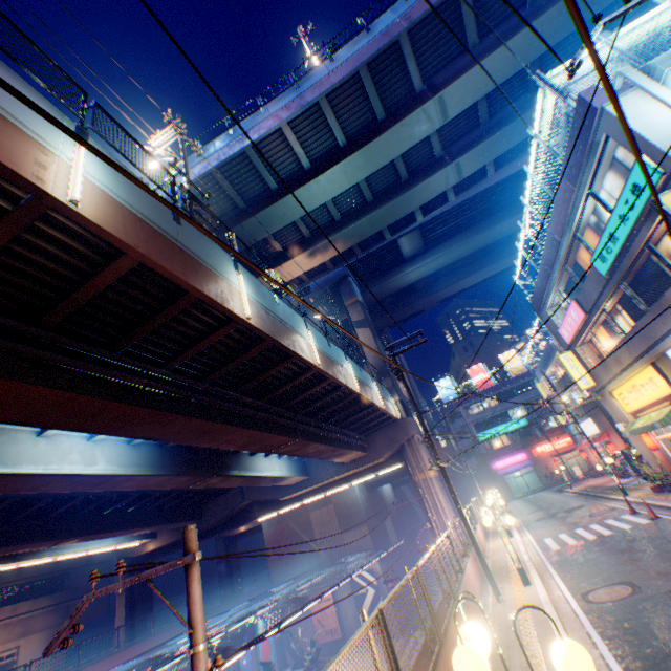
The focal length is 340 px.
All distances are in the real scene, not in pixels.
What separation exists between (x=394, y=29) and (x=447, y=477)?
2288 centimetres

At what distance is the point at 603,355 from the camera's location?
1920 cm

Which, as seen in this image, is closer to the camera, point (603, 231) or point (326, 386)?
point (603, 231)

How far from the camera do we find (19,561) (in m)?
22.4

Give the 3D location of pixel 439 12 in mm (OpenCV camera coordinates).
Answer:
(5670, -17579, 18234)

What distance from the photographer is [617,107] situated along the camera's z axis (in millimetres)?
2252

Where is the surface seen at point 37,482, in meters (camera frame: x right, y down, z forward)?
(-10.70, 5.29, 12.04)

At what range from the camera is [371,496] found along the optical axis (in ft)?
130

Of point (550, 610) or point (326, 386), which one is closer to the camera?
point (550, 610)

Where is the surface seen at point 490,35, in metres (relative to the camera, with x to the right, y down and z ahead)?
(9.02, -17.53, 19.58)

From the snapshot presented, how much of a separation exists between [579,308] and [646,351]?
400 centimetres

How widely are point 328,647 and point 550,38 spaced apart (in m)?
50.2

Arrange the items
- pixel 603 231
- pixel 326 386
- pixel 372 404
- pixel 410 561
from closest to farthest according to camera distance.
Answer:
pixel 603 231 → pixel 326 386 → pixel 372 404 → pixel 410 561

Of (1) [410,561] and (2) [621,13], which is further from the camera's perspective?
(1) [410,561]

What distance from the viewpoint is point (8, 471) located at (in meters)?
10.6

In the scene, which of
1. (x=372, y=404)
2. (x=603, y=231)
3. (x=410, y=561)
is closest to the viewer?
(x=603, y=231)

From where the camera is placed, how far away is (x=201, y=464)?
18.0 metres

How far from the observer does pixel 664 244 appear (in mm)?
11492

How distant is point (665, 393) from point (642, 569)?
849 cm

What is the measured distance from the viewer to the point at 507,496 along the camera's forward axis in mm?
49094

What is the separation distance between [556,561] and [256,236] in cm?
2468

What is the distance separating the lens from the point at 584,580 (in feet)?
33.8

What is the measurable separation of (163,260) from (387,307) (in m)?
37.5
